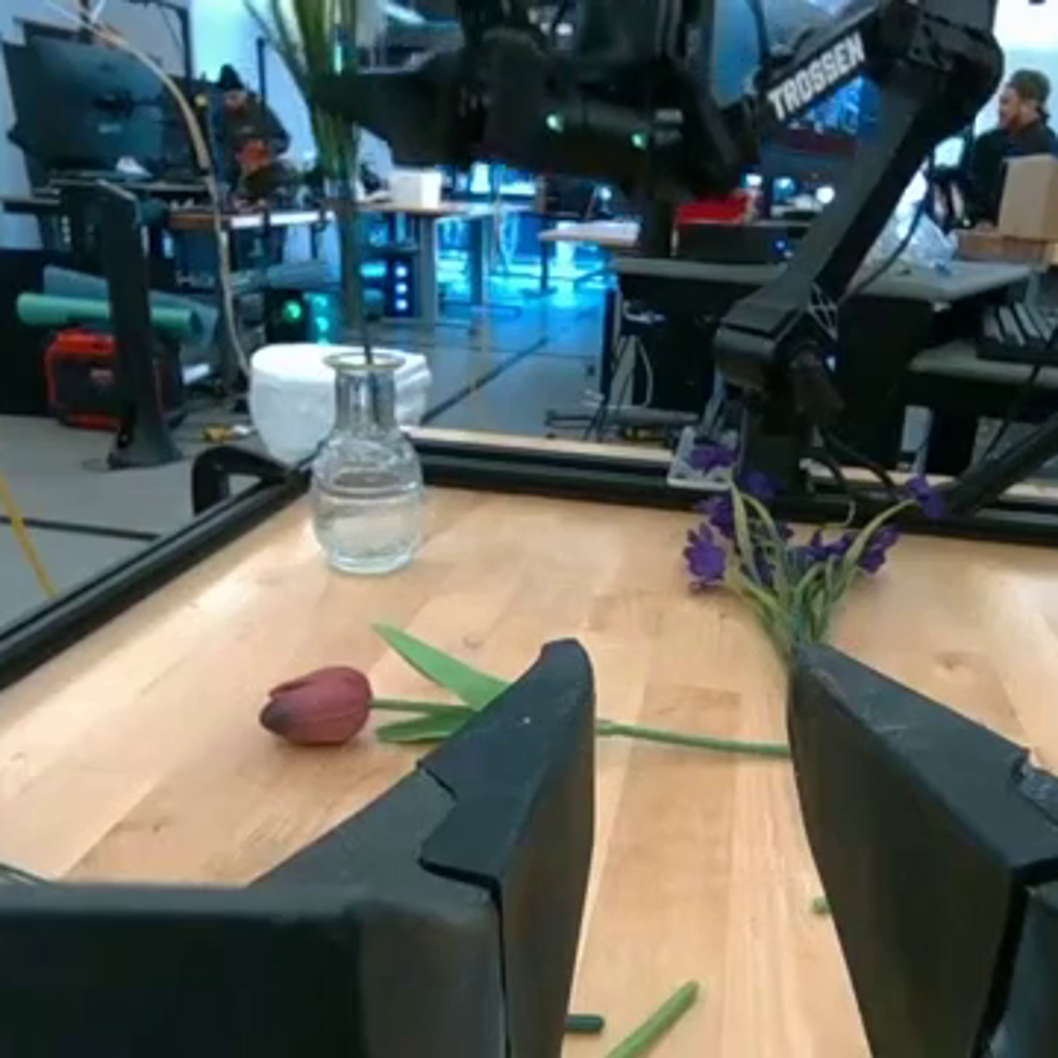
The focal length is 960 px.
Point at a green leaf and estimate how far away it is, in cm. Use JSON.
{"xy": [454, 674], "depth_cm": 47.4}
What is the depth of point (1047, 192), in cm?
232.8
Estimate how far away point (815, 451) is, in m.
0.784
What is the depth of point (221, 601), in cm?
55.5
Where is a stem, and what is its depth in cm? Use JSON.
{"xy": [680, 739], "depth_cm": 43.2}
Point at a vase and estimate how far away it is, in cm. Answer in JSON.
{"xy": [368, 471], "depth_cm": 58.9}
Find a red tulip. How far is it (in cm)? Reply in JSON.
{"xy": [315, 715], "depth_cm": 40.9}
